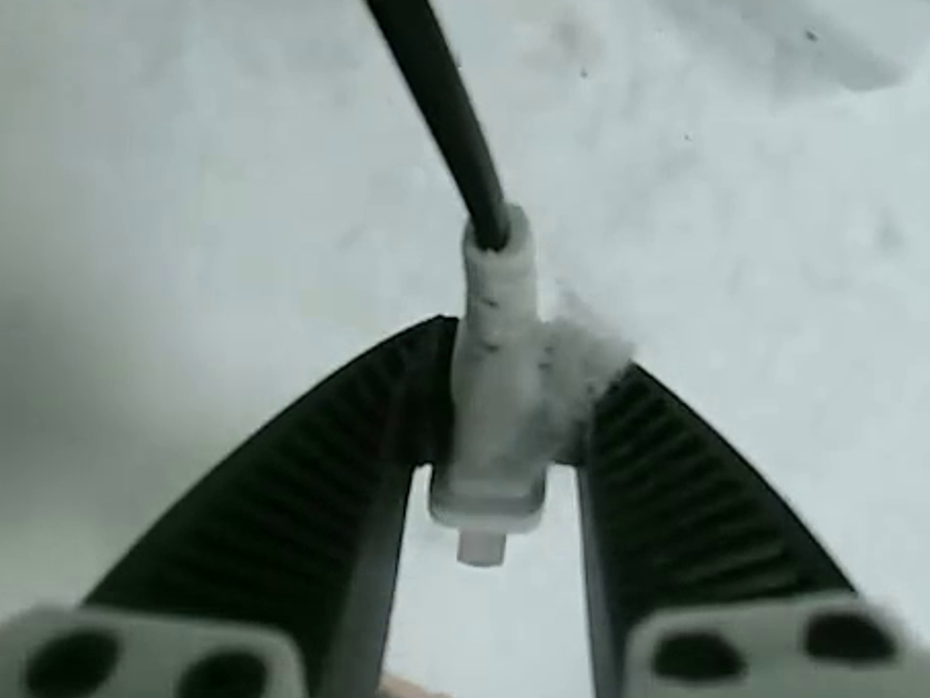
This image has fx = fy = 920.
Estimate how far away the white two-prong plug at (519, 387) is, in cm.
12.2
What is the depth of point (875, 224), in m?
0.254
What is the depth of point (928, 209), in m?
0.255
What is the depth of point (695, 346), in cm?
25.5
